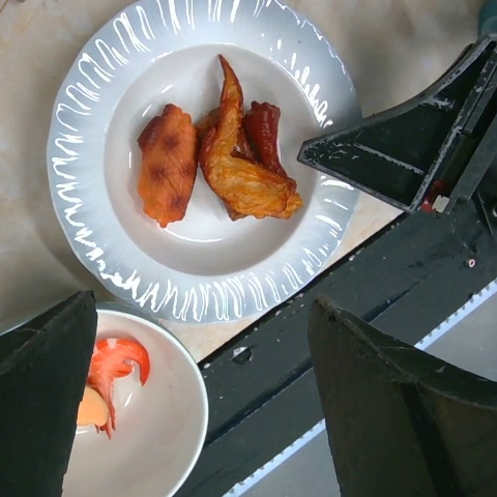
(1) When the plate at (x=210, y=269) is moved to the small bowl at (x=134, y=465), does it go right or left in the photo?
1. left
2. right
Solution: 1. left
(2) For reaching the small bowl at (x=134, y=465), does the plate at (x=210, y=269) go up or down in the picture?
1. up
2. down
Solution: 2. down
